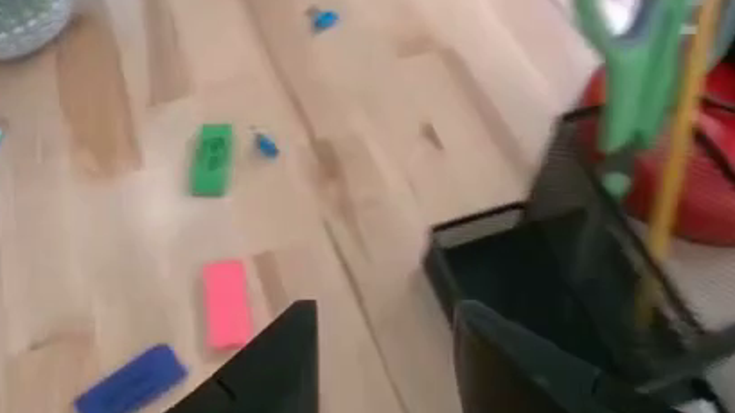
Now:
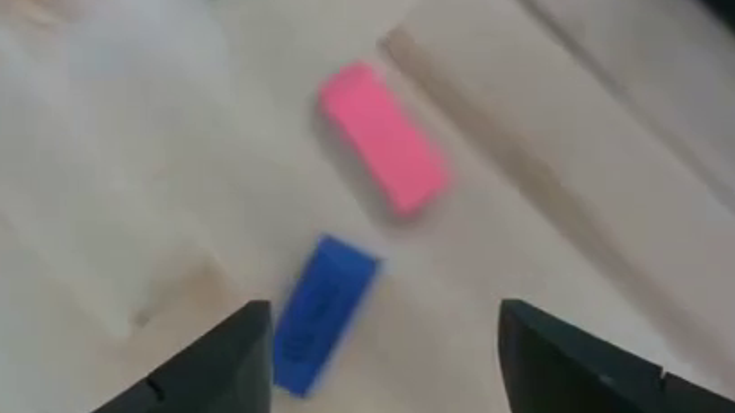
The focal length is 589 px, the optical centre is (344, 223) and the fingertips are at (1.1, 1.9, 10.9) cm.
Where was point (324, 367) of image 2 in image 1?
out of view
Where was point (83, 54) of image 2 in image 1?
[101, 195]
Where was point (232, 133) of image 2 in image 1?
[149, 267]
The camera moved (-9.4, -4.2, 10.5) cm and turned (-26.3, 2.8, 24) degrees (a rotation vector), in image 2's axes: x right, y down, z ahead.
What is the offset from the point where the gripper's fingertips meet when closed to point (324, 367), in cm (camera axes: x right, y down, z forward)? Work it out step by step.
Match in image 1: out of view, so can't triangulate
Estimated depth ≈ 18.5 cm
Right of the camera = (x - centre x) × depth / focal length = (324 - 344) × 18.5 / 589 = -0.6 cm
Down from the camera = (y - centre y) × depth / focal length = (367 - 223) × 18.5 / 589 = 4.5 cm
From the fingertips = (right, down, depth) - fingertips = (-0.6, 4.5, 18.5) - (1.1, 1.9, 10.9) = (-1.7, 2.6, 7.6) cm
Between the fingers? no
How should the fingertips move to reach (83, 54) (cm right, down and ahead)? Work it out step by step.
Match in image 1: (101, 195)
Lens distortion: small
Corrected for the turn = (101, 195) rotated by (26.3, -2.8, -24) degrees = (-7, 31)
Shift in x = -7 - 83 = -90 px
Pixels from centre = -7 - 344 = -351 px
Depth = (focal length × move right - pixels from centre × move ahead) / shift = (589 × (-9.4) - (-351) × 10.5) / (-90) = (-5536.6 - (-3685.5)) / (-90) = -1851.1 / (-90) = 20.6 cm
Right of the camera = (x - centre x) × depth / focal length = (83 - 344) × 20.6 / 589 = -9.1 cm
Down from the camera = (y - centre y) × depth / focal length = (54 - 223) × 20.6 / 589 = -5.9 cm
From the fingertips = (right, down, depth) - fingertips = (-9.1, -5.9, 20.6) - (1.1, 1.9, 10.9) = (-10.2, -7.8, 9.7) cm
Between the fingers? no
